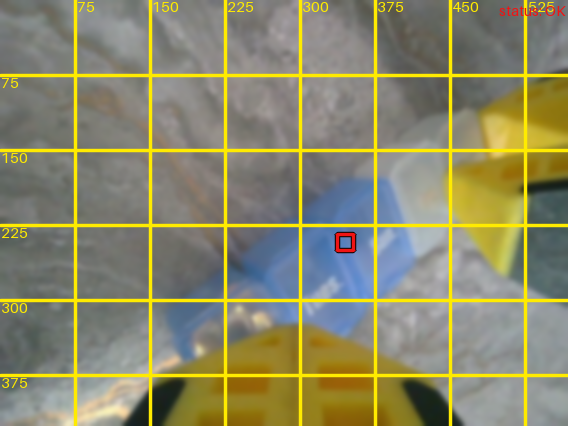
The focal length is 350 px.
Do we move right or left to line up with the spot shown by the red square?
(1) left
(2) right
2
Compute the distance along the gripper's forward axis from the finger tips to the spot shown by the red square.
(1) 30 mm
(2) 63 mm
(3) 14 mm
1
